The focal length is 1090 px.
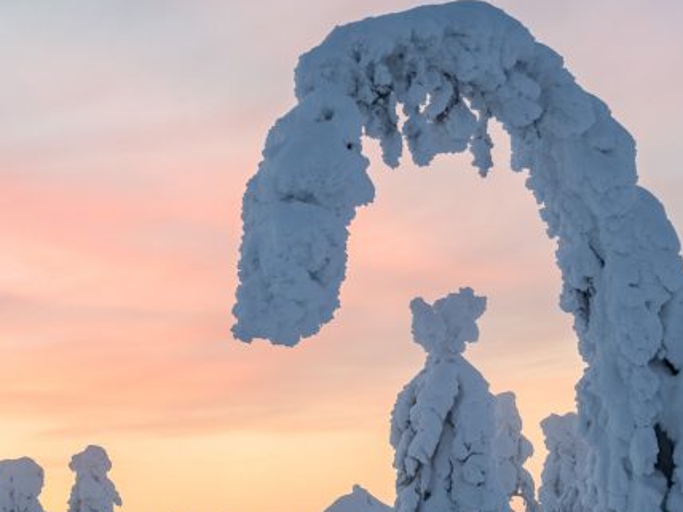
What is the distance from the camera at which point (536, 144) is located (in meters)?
10.5

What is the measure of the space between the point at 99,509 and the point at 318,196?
3934 cm

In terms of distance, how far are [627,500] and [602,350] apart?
142 cm

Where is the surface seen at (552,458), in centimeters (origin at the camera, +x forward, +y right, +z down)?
(4164, 819, 785)

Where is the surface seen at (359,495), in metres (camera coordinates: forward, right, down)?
(28.44, 0.48, 6.29)

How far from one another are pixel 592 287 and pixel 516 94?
2.00 metres

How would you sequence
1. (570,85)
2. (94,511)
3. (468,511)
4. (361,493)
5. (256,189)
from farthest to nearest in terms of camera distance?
(94,511) → (361,493) → (468,511) → (570,85) → (256,189)

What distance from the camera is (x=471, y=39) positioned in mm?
9792

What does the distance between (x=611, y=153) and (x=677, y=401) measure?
240cm

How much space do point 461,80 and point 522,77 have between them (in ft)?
2.00

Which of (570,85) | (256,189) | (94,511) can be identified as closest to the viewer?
(256,189)

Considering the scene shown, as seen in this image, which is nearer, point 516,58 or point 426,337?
point 516,58

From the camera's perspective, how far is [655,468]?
1001 centimetres

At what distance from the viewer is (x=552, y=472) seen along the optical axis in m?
41.3

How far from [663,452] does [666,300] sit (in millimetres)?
1427

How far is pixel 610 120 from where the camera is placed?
10.4 m

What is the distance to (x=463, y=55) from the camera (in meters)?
9.75

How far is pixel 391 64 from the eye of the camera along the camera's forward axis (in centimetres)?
978

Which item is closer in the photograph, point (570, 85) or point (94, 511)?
point (570, 85)

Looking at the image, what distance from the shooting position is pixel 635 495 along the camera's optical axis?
9.91 m

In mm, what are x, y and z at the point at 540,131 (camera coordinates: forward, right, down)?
(10409, 1905, -1194)

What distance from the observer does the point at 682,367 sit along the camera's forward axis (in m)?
10.0
